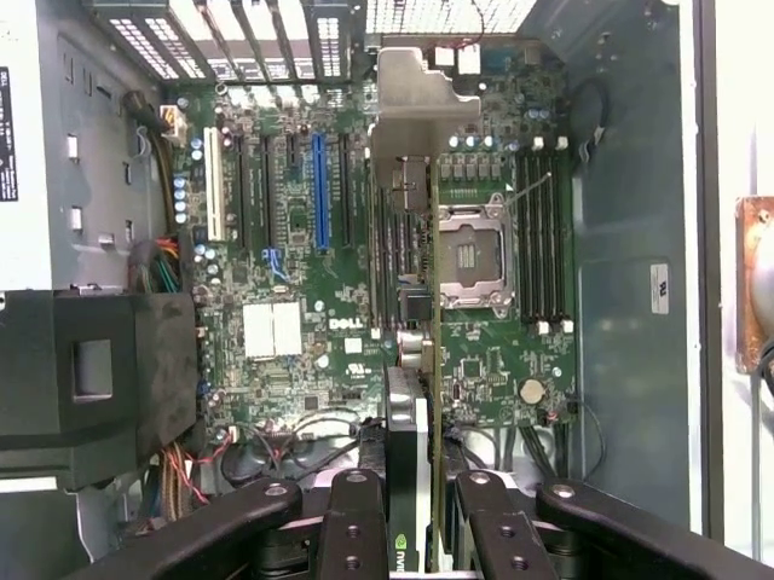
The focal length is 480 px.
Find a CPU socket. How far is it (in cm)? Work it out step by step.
Location: (477, 238)
Edges: (475, 206), (475, 307)
Size in pixels = 307 - 206 = 101 px
Physical size: about 8.2 cm
Depth = focal length * physical size / size in pixels = 480 * 8.2 / 101 = 39.0 cm
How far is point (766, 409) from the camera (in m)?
0.44
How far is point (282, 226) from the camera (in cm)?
37.9
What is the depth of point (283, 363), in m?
0.38
